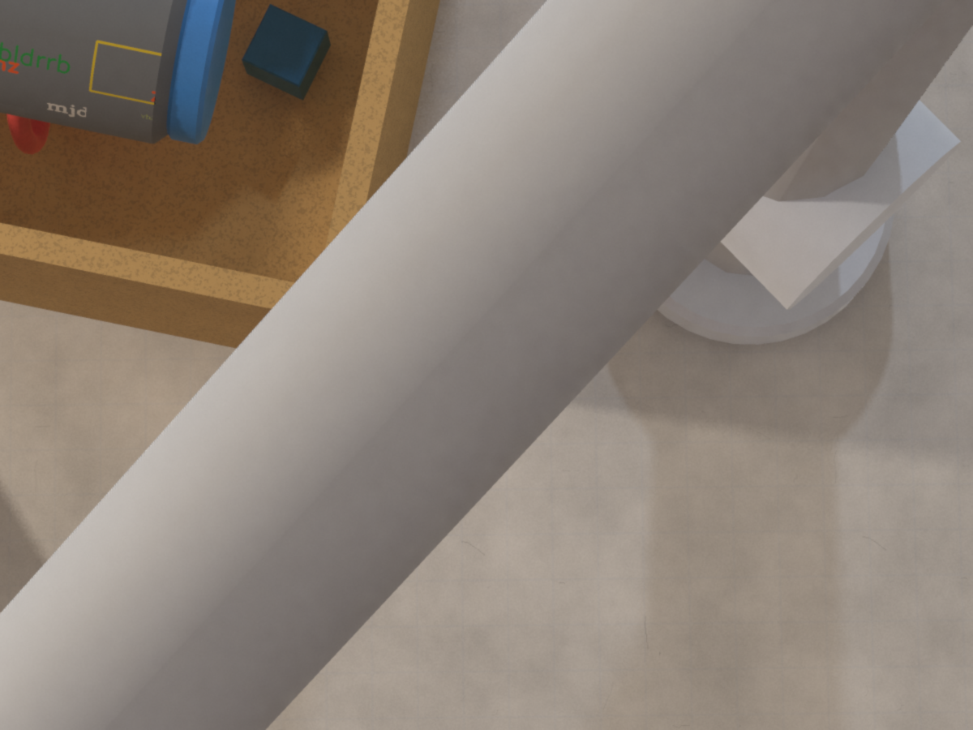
1. Please identify which of pixel (x=482, y=96) and pixel (x=230, y=75) is nearest the camera.
pixel (x=482, y=96)
2. How far away does the cube at (x=286, y=52) sit from the point where this was shot, in feet? Leave out the unit.
4.4
3. What depth would a depth sensor at the camera report for pixel (x=84, y=139), in feet? Leave out the unit.
4.5
4. Say the depth of pixel (x=83, y=627). In feet, please. Leave out the unit.
2.5
